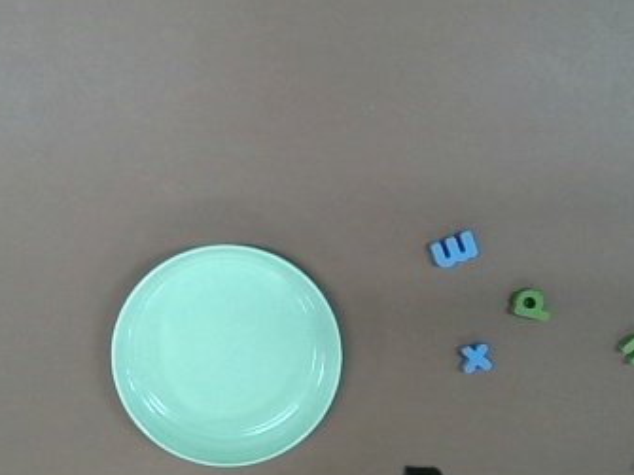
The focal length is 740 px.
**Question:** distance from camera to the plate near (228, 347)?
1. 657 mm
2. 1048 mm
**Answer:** 1. 657 mm

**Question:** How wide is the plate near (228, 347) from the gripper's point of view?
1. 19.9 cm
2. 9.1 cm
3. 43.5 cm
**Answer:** 1. 19.9 cm

